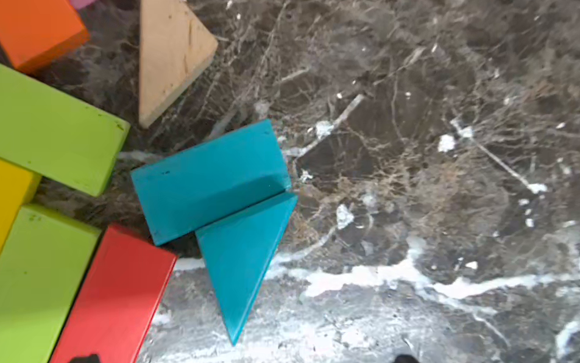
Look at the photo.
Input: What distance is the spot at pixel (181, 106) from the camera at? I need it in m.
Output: about 0.171 m
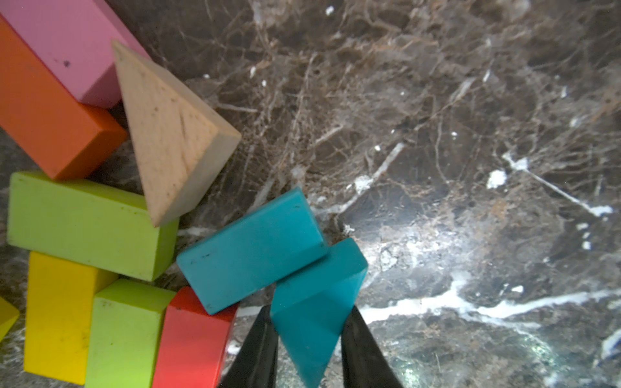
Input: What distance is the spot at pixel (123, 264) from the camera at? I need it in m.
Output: about 0.092 m
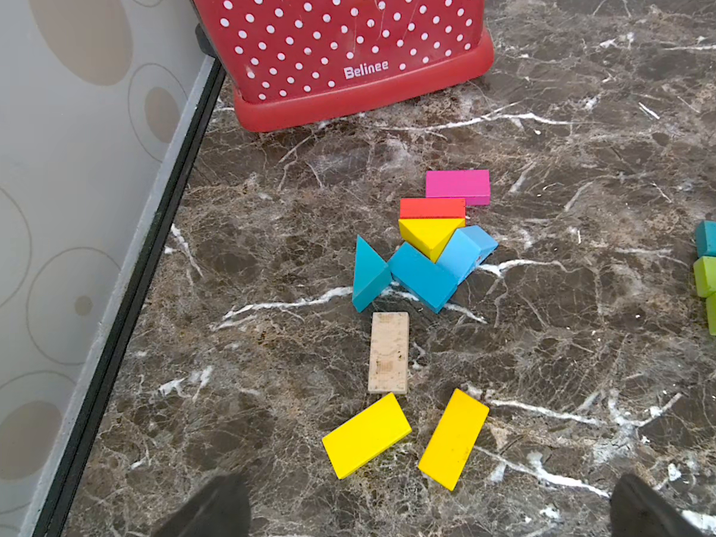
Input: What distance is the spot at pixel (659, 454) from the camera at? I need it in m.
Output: about 0.255 m
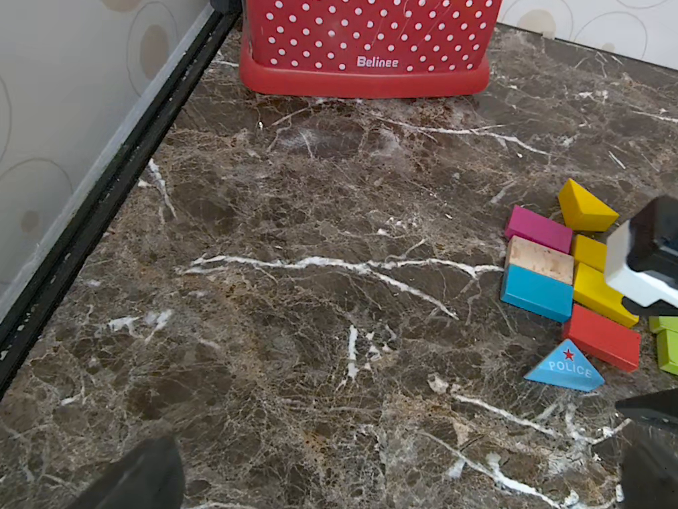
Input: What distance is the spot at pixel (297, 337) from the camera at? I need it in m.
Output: about 0.372 m
